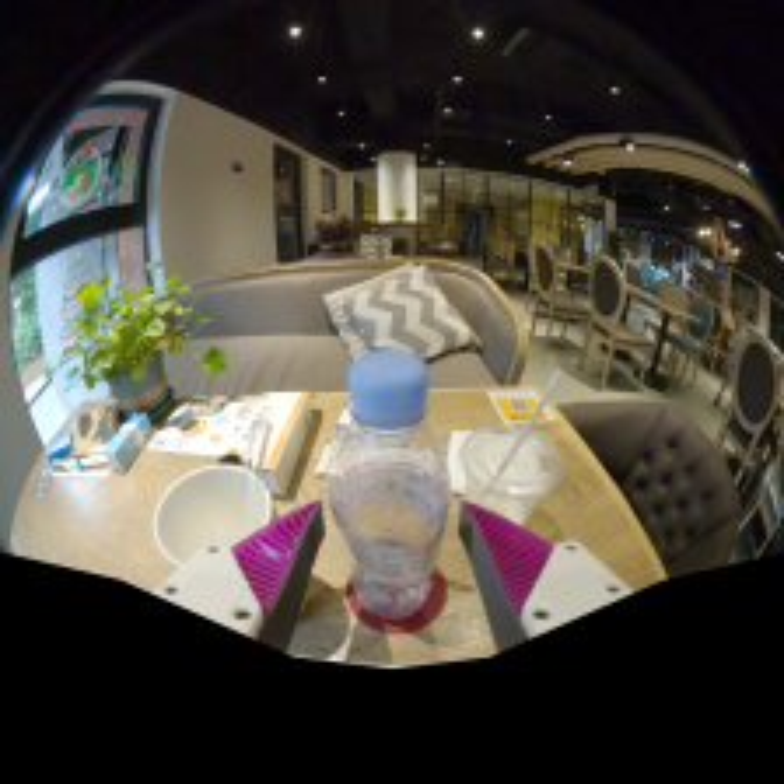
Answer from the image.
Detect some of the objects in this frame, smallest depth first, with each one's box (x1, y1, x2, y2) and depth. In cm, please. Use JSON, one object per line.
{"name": "white bowl", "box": [154, 466, 273, 567], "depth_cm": 18.8}
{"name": "clear plastic cup", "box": [462, 424, 564, 525], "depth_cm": 22.7}
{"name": "red round coaster", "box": [346, 567, 448, 634], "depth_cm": 23.2}
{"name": "yellow card", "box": [486, 388, 556, 424], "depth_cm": 49.4}
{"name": "grey zigzag pillow", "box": [340, 266, 483, 360], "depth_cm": 112.7}
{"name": "grey sofa", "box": [164, 259, 528, 396], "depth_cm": 135.5}
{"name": "wooden dining chair", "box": [578, 256, 654, 388], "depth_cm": 179.1}
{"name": "wooden dining chair", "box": [532, 242, 592, 346], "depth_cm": 249.1}
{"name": "green potted plant", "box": [606, 231, 623, 262], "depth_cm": 444.9}

